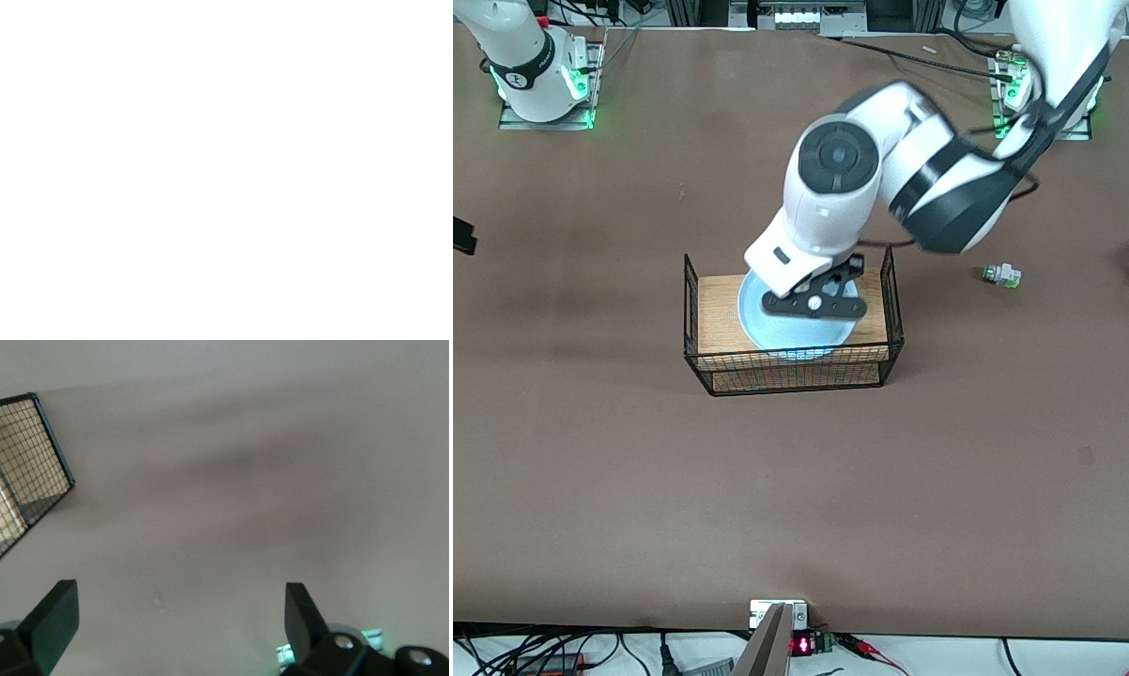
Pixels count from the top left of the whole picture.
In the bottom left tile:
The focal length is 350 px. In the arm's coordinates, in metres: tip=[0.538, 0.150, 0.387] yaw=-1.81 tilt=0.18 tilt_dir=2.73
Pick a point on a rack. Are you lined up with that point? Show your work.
Rack: pixel (1, 480)
Spot straight below the gripper: (206, 428)
Gap right in the image: about -0.236 m
Gap up in the image: about -0.031 m
Image right, in the arm's axes = (cos(yaw), sin(yaw)) = (cos(-1.81), sin(-1.81)) = (-0.237, -0.972)
Image up, in the arm's axes = (-sin(yaw), cos(yaw)) = (0.972, -0.237)
Move = gap right * image right + gap up * image up = -0.236 * (-0.237, -0.972) + (-0.031) * (0.972, -0.237) = (0.026, 0.237) m
Goal = tip + move = (0.538, 0.150) + (0.026, 0.237) = (0.564, 0.387) m
Length of the move = sqrt(0.026^2 + 0.237^2) = 0.238 m
Lined up (within 0.02 m)? 0.238 >= 0.02, so no
